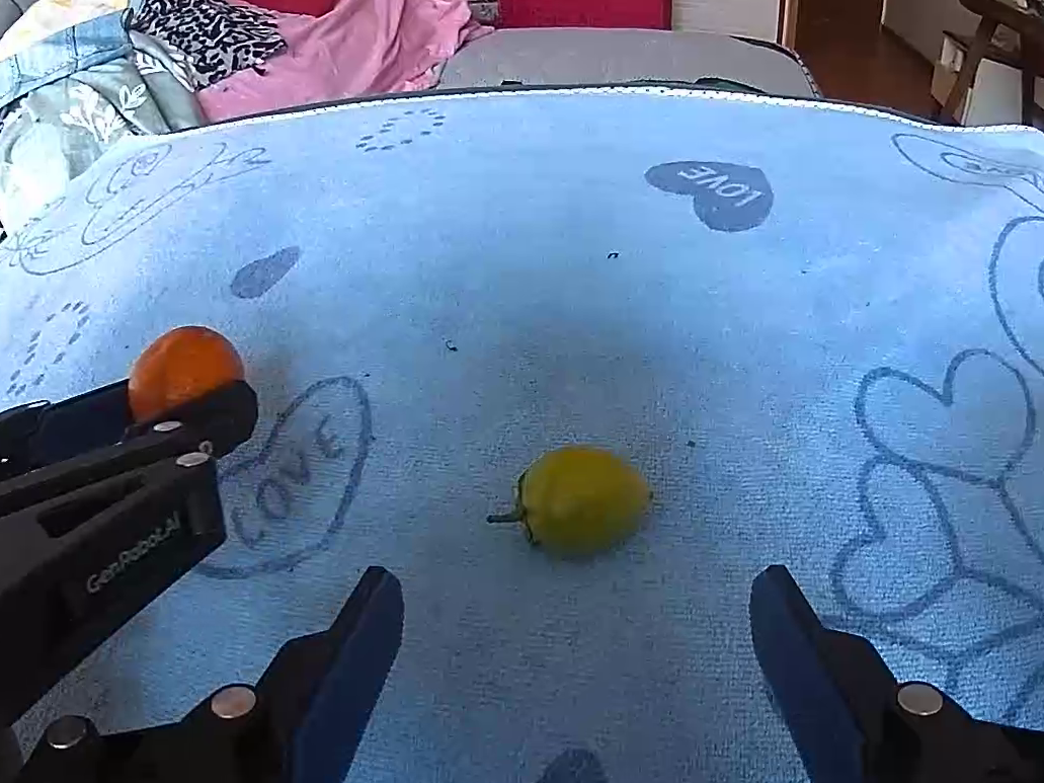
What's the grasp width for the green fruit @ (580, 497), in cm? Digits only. 3
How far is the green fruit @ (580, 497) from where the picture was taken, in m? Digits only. 0.15
